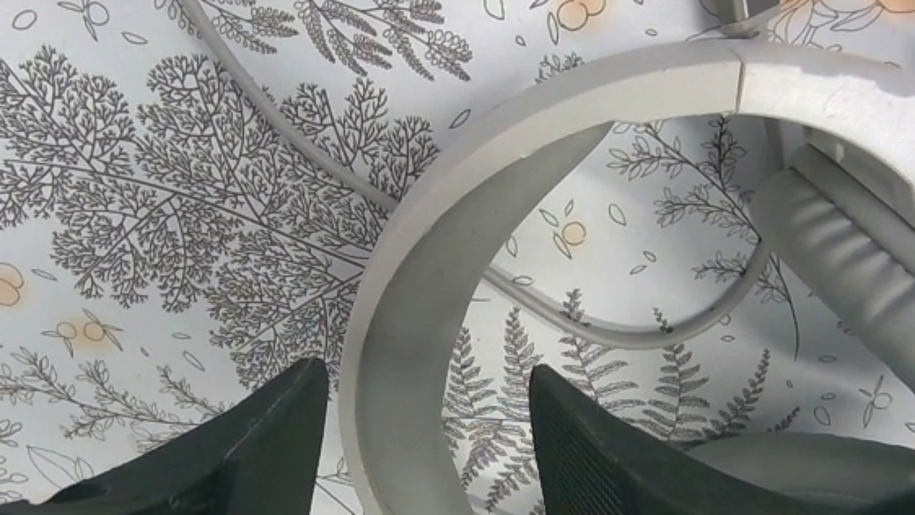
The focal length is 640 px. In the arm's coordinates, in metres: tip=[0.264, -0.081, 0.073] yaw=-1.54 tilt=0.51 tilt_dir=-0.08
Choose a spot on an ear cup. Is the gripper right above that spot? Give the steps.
Ear cup: pixel (888, 282)
Spot straight below the gripper: (418, 335)
Error right in the picture ~ 0.098 m
Error up in the picture ~ 0.026 m
Picture right, in the arm's axes = (cos(yaw), sin(yaw)) = (cos(-1.54), sin(-1.54)) = (0.031, -1.000)
Picture up, in the arm's axes = (-sin(yaw), cos(yaw)) = (1.000, 0.031)
Move = error right * picture right + error up * picture up = 0.098 * (0.031, -1.000) + 0.026 * (1.000, 0.031) = (0.029, -0.097) m
New position = tip + move = (0.264, -0.081) + (0.029, -0.097) = (0.293, -0.178) m
Length of the move = sqrt(0.029**2 + (-0.097)**2) = 0.101 m
Lined up (within 0.02 m)? 0.101 >= 0.02, so no
